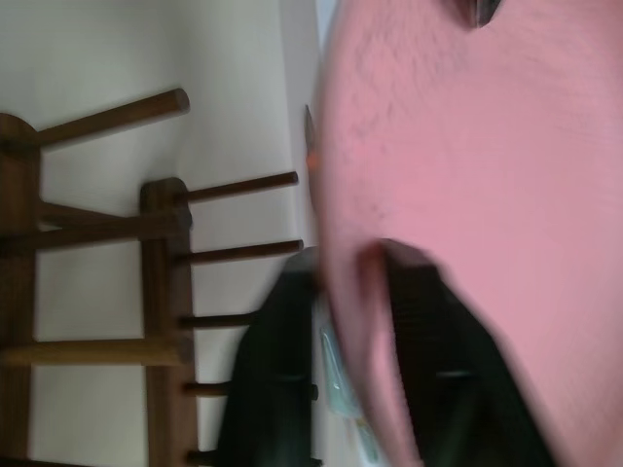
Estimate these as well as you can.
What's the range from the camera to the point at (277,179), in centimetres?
Roughly 21.1 centimetres
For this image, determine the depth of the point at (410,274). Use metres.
Roughly 0.079 metres
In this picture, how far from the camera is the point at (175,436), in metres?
Roughly 0.193 metres
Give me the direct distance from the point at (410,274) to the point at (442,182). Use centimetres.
Roughly 5.4 centimetres
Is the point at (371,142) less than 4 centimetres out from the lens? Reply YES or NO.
NO
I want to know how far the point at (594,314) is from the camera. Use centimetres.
Roughly 15.8 centimetres
